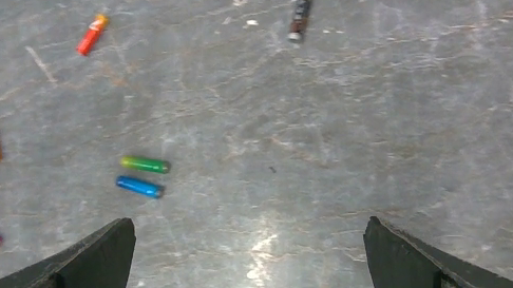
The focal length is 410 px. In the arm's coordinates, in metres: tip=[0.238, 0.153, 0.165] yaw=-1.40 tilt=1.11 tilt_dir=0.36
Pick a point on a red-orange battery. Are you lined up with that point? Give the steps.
Red-orange battery: at (97, 27)
Going straight down, the gripper lands at: (328, 241)
Offset right in the picture ≈ -0.207 m
Offset up in the picture ≈ 0.205 m
Picture right, in the arm's axes = (cos(yaw), sin(yaw)) = (cos(-1.40), sin(-1.40)) = (0.170, -0.985)
Picture up, in the arm's axes = (-sin(yaw), cos(yaw)) = (0.985, 0.170)
Move = offset right × picture right + offset up × picture up = -0.207 × (0.170, -0.985) + 0.205 × (0.985, 0.170) = (0.167, 0.239) m
Goal = tip + move = (0.238, 0.153) + (0.167, 0.239) = (0.405, 0.392) m
Distance to move = √(0.167² + 0.239²) = 0.292 m
Lined up (within 0.02 m)? 0.292 ≥ 0.02, so no
